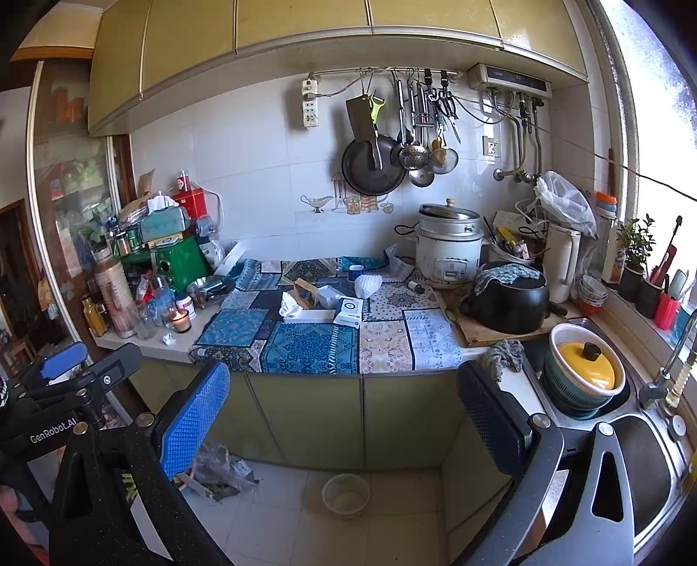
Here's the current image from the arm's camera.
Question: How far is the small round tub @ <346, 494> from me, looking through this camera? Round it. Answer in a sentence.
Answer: The small round tub @ <346, 494> has a depth from the camera of 0.81 m.

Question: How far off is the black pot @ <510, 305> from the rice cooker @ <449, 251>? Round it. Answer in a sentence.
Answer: From the rice cooker @ <449, 251> to the black pot @ <510, 305> it is 0.27 m.

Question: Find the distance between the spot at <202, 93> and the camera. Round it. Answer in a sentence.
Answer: As far as I can tell, the spot at <202, 93> is 0.70 m from the camera.

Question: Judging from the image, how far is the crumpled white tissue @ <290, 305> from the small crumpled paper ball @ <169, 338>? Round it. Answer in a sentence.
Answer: As the crow flies, the crumpled white tissue @ <290, 305> to the small crumpled paper ball @ <169, 338> is 0.39 m.

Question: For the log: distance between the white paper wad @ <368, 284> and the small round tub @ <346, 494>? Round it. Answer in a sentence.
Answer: The real-world distance between the white paper wad @ <368, 284> and the small round tub @ <346, 494> is approximately 0.81 m.

